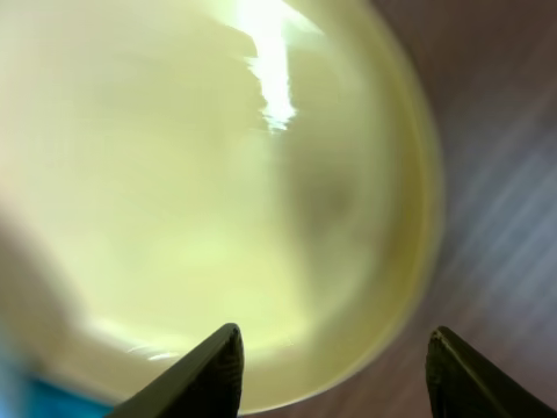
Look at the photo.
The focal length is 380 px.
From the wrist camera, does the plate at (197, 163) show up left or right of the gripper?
left
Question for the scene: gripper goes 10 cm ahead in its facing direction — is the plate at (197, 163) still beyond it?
No
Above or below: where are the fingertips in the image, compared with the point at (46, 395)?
Above
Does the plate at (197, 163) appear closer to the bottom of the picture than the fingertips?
No
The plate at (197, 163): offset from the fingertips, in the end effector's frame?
Left: 4.8 cm, up: 3.0 cm and forward: 5.6 cm
